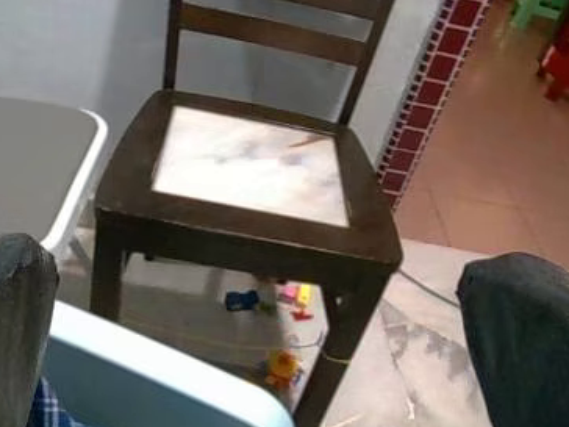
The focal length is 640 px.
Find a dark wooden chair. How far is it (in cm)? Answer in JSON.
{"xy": [258, 166], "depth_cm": 96.3}
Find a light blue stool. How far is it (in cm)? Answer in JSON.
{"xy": [150, 382], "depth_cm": 35.8}
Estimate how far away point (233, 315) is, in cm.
130.9
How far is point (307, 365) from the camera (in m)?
1.24
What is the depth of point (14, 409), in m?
0.09
